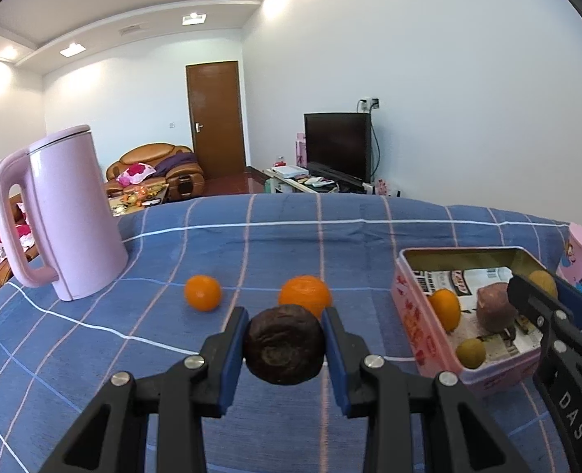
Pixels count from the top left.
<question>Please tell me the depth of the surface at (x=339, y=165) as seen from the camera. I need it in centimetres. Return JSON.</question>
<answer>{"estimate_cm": 173.7}</answer>
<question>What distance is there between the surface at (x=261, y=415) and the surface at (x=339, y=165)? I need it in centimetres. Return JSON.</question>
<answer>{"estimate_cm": 176.0}</answer>
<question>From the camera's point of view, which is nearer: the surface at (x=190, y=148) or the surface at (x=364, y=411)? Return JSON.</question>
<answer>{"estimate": "surface at (x=364, y=411)"}</answer>
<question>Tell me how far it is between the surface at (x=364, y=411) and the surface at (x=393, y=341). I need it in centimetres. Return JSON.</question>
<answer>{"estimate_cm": 15.1}</answer>
